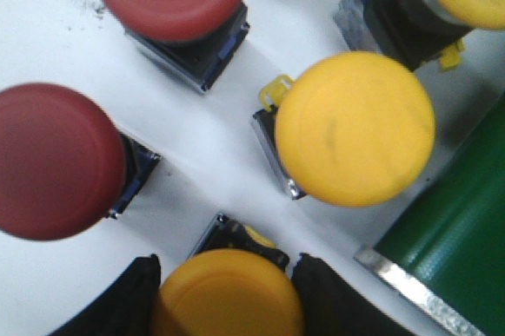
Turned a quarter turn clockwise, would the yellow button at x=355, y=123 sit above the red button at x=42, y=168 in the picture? No
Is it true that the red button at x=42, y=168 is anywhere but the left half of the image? No
